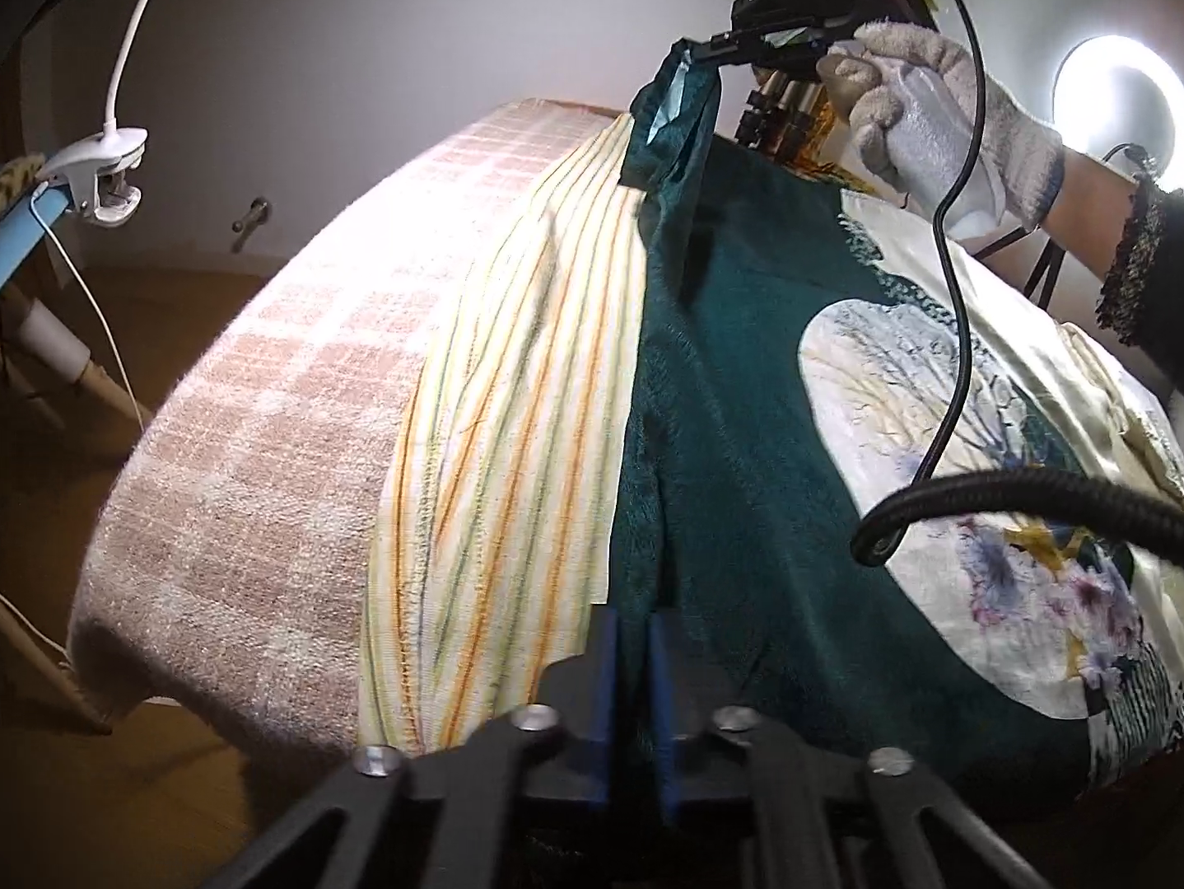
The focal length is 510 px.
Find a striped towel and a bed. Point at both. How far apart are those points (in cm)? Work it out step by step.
Striped towel: at (502, 443), depth ≈ 15.4 cm
Bed: at (288, 427), depth ≈ 14.4 cm
Gap across the image ≈ 7.6 cm
Depth gap = 15.4 - 14.4 = 1.0 cm
Distance = √(gap across the image² + depth gap²) = √(7.6² + 1.0²) = 7.7 cm
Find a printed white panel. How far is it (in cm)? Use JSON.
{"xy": [935, 588], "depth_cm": 15.6}
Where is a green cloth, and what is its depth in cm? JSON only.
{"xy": [733, 427], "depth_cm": 17.5}
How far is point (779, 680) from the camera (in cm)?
12.7
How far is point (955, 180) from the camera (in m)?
0.171
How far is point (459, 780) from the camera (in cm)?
6.1
